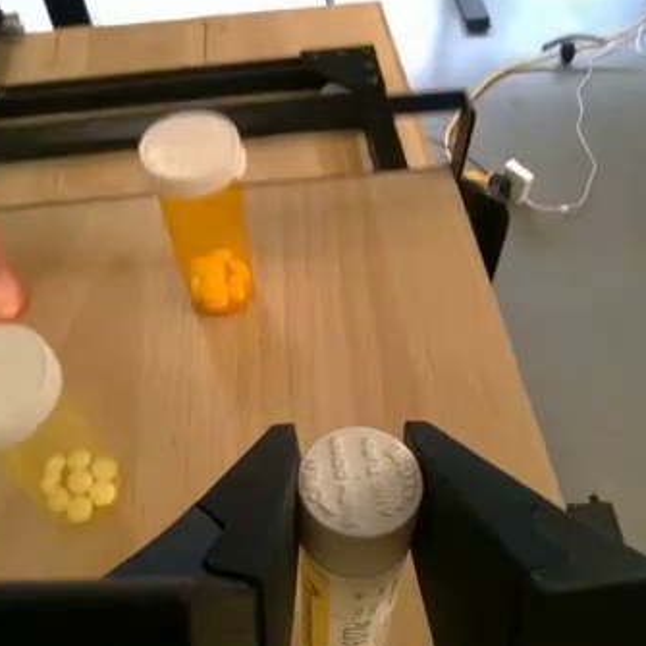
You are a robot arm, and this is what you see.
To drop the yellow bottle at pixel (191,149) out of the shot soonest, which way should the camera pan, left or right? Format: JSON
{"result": "right"}
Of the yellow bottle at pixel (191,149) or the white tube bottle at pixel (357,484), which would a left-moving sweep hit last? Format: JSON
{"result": "the yellow bottle"}
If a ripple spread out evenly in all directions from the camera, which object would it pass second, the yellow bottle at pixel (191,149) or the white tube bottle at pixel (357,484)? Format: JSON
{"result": "the yellow bottle"}
